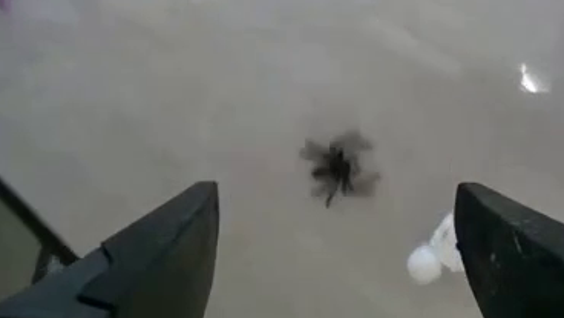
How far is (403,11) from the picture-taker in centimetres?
17.1

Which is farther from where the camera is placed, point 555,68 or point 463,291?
point 463,291

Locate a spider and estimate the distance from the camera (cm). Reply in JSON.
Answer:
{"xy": [339, 166], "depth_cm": 19.7}

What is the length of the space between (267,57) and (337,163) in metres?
0.053

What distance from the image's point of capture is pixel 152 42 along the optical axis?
9.47 inches

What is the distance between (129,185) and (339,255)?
0.411 feet

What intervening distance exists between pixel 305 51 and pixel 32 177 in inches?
8.39

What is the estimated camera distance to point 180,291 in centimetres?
8.2

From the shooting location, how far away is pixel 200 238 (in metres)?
0.091

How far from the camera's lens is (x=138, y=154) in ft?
0.856

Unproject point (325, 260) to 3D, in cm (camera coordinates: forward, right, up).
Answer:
(21.0, 1.8, -4.2)

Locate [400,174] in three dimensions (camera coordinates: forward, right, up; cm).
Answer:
(18.4, 4.4, -0.6)

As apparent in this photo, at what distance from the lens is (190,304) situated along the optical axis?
8.8 cm

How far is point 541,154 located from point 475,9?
5.1cm

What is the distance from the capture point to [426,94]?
0.172m

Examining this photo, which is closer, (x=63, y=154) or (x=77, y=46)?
(x=77, y=46)

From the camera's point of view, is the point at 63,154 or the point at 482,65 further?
the point at 63,154

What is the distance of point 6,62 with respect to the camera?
311mm
